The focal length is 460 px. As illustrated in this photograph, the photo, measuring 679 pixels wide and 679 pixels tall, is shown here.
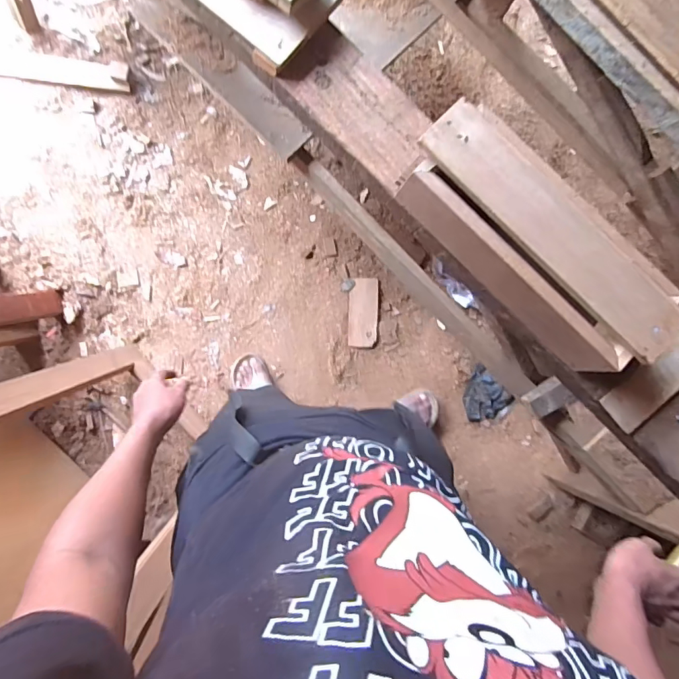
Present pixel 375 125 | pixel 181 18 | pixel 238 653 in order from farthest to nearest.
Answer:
pixel 181 18
pixel 375 125
pixel 238 653

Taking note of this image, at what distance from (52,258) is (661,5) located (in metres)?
1.52

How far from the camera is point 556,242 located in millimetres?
654

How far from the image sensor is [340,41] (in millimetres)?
753

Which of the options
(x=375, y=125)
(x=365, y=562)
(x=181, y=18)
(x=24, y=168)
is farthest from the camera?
(x=24, y=168)

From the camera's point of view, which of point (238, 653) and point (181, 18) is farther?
point (181, 18)

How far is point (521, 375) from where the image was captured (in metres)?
1.08

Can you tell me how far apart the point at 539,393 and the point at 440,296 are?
29.7cm

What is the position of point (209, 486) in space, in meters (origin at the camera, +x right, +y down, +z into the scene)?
(-0.141, 0.159, 0.495)

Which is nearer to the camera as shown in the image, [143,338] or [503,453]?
[143,338]

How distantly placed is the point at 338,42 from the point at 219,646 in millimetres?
835

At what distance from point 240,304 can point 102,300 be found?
0.42m

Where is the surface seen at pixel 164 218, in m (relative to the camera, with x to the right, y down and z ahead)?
(-0.547, -0.379, 1.386)

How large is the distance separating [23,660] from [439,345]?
1.40 m

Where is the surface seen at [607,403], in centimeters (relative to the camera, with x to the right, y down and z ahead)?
(43.5, 10.3, 80.3)

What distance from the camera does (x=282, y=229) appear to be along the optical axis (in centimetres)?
143.6

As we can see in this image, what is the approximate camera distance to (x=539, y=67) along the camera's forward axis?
109.2cm

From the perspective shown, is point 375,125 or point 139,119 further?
point 139,119

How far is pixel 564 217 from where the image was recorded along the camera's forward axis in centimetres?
65.5

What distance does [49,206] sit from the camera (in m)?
1.32

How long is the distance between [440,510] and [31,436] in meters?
1.26

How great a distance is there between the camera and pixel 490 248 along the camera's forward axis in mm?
661

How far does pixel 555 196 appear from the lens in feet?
2.15
